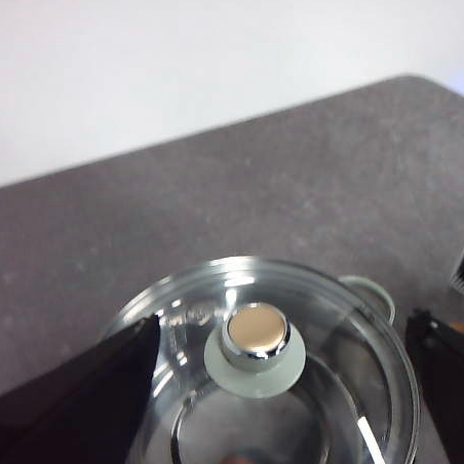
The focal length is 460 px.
### fingertips to the knob at pixel x=254, y=335, forward component along the gripper's axis only, in millimeters?
150 mm

### Distance from the jaw tips to the lid at pixel x=266, y=356 along the approach axis, in millimeters?
137 mm

### What's the lateral misalignment of the knob at pixel x=254, y=335 relative to the jaws, in millimeters?
left 20 mm

### Relative to the gripper, how far over to the left or right is the lid at pixel x=266, y=356, in millimeters?
left 12 mm

### What's the gripper-frame vertical offset between the gripper's line and the knob at pixel x=254, y=335, in millimeters?
down 100 mm

